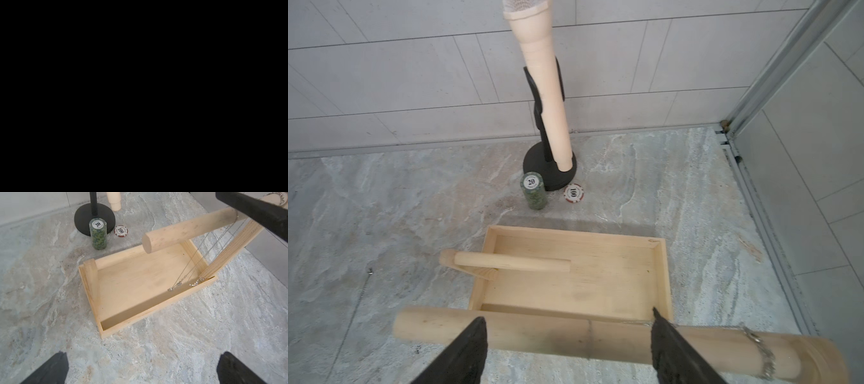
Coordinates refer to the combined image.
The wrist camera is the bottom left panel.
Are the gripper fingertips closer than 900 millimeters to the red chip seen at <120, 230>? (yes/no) Yes
